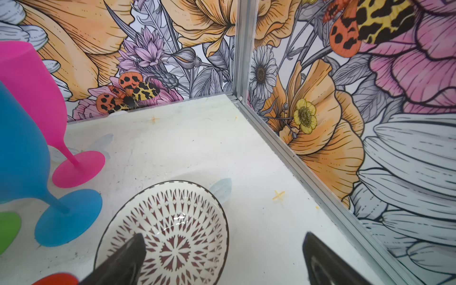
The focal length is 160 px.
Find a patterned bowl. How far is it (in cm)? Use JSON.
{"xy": [176, 213], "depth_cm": 19.6}
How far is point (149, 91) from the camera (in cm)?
42.1
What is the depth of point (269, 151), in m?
0.304
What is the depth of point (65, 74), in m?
0.334
